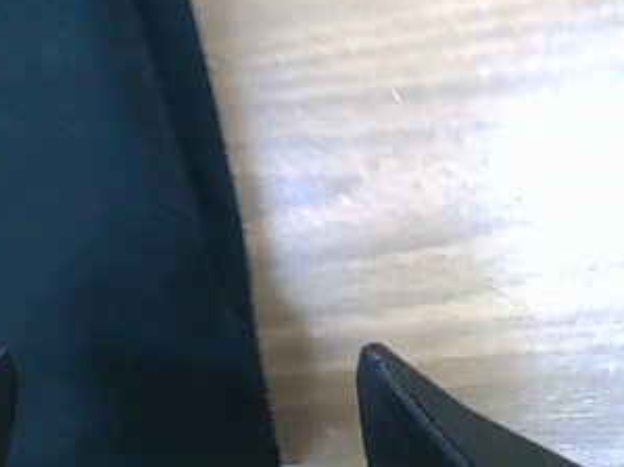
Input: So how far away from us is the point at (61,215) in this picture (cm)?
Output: 20.0 cm
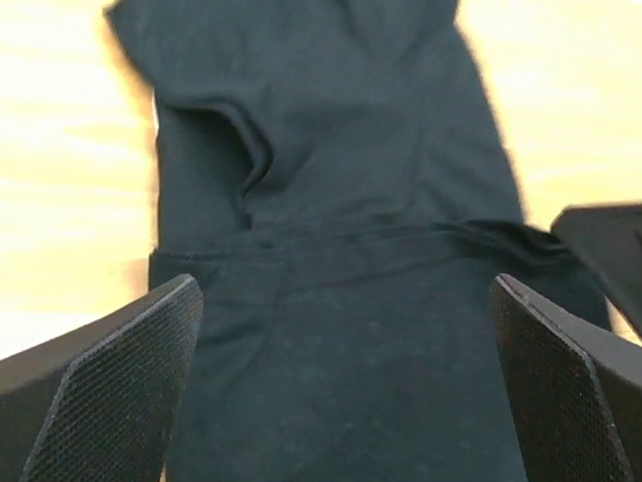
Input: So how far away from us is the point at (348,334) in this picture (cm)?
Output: 27.8 cm
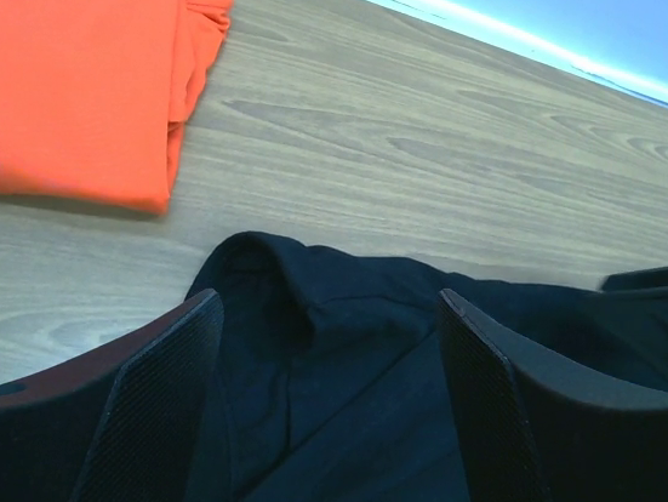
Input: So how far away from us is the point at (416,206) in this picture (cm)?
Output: 34.4 cm
